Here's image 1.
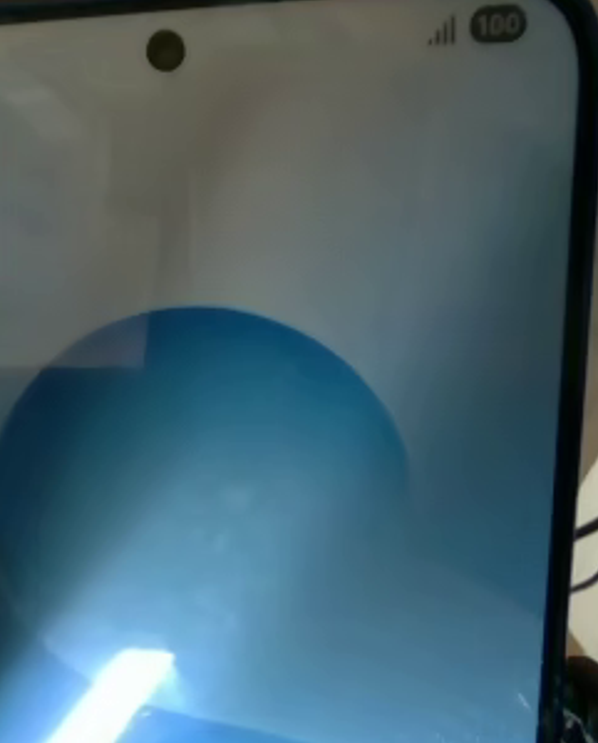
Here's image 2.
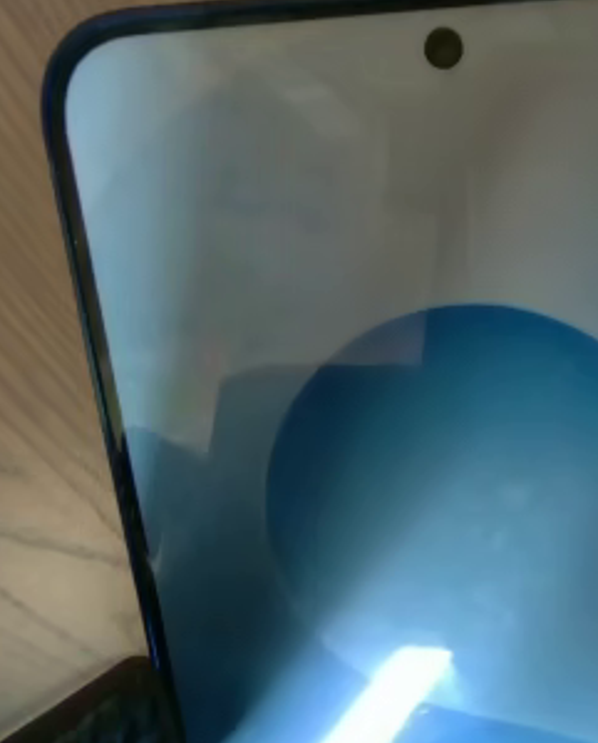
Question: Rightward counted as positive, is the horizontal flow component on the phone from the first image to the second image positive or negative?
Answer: Positive

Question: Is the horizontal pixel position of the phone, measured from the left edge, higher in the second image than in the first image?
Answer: Yes

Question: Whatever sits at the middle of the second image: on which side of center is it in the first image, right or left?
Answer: Left

